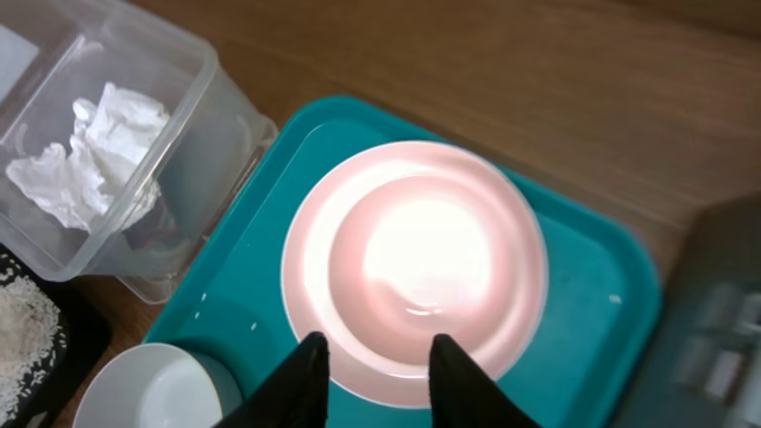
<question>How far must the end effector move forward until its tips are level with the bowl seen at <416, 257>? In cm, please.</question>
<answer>18.1</answer>
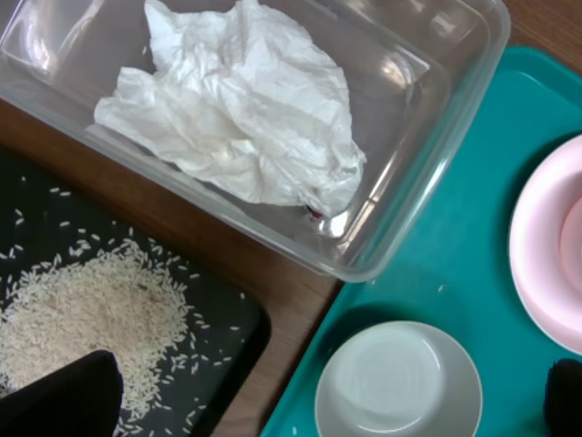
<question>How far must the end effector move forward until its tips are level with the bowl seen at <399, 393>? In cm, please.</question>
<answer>19.0</answer>
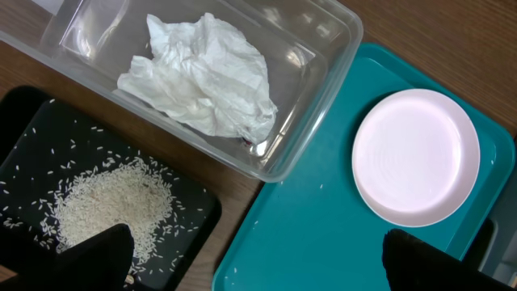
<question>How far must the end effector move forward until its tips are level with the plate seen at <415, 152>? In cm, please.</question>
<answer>26.2</answer>
